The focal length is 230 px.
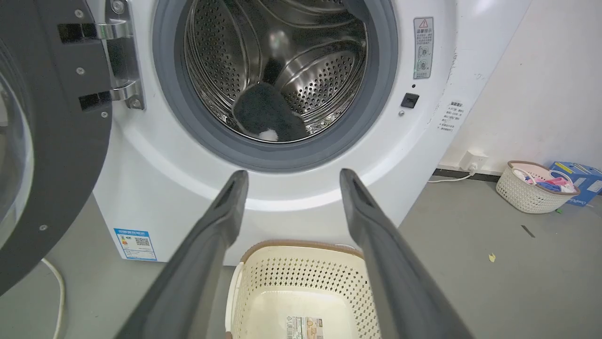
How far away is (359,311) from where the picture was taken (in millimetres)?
500

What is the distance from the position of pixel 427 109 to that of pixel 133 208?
53.8cm

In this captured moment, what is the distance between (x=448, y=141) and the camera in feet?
1.23

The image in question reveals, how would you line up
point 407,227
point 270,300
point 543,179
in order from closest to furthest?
point 270,300 → point 407,227 → point 543,179

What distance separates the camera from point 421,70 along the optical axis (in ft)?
1.08

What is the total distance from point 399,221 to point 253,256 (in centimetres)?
31.1

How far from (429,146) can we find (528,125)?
3.452 feet

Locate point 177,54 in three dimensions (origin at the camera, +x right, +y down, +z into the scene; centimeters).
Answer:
(-16.4, -15.1, 31.6)

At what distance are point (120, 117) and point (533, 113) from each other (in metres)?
1.46

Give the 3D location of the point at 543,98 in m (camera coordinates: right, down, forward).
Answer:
(1.067, -0.280, 0.926)

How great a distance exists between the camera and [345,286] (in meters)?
0.53

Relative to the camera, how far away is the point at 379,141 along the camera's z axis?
0.39 metres

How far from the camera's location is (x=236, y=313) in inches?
15.08

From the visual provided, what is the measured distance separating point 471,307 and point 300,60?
829mm

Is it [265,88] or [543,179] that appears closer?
[265,88]

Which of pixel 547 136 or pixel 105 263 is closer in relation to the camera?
pixel 105 263

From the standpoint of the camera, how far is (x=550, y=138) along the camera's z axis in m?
1.05

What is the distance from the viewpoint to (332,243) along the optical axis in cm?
51.1

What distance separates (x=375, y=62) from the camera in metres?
0.33

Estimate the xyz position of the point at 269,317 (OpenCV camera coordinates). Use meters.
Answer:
(-0.056, 0.332, 0.491)

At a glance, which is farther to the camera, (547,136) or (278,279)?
(547,136)

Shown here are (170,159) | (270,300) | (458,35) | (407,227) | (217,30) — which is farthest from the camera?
(407,227)

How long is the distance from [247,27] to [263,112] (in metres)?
0.24
